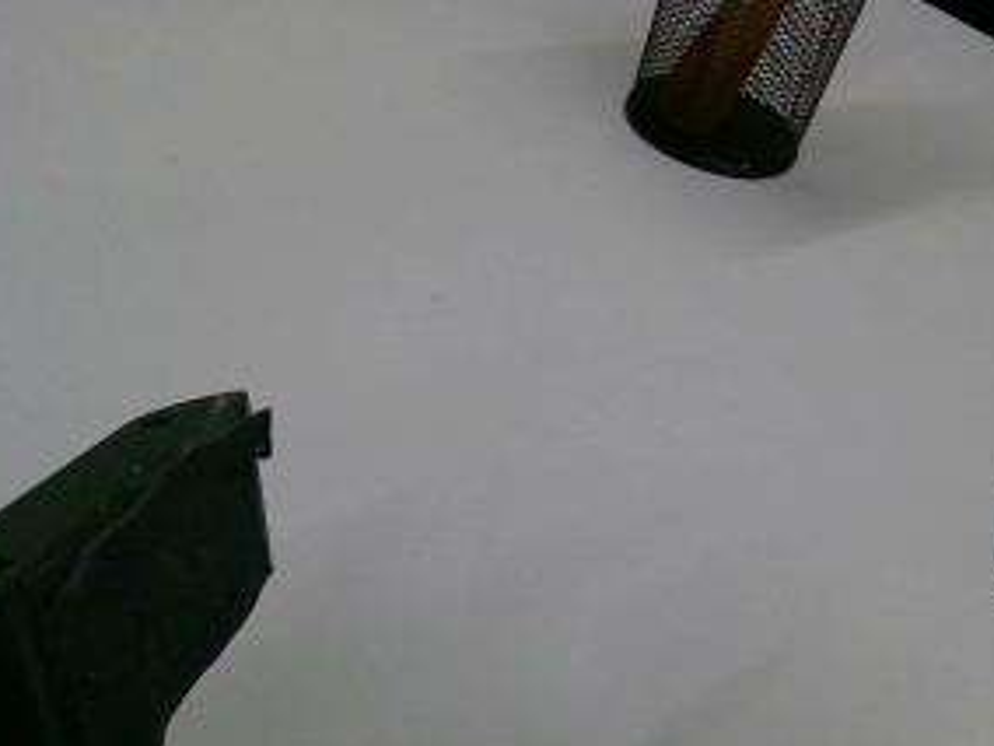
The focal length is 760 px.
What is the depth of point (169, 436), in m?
0.078
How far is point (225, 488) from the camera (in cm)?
8.1
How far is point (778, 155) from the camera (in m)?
0.328
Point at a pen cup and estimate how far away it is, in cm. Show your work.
Position in the image: (740, 57)
Edges: (650, 41), (819, 97)
Apparent size = √((819 − 650)² + (97 − 41)²) = 178 px
True size ≈ 7.3 cm
Distance = focal length × true size / apparent size = 760 × 7.3 / 178 = 31.2 cm
